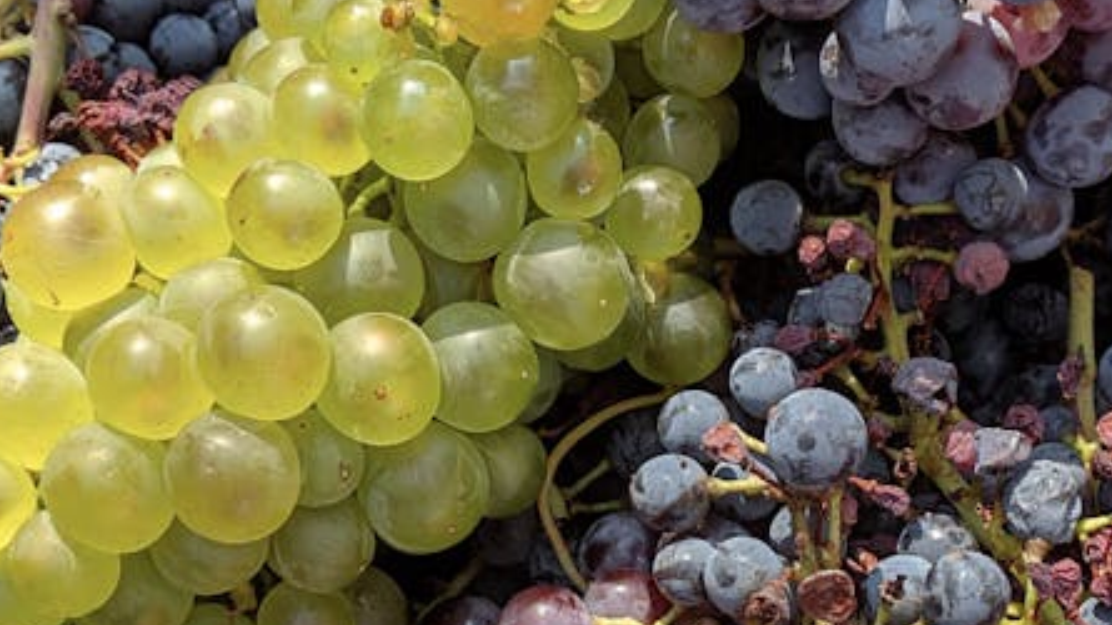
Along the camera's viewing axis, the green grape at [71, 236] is 32.3 centimetres out.
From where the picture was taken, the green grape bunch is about 31.4 centimetres away.
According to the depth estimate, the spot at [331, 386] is 32.4 centimetres from the camera.
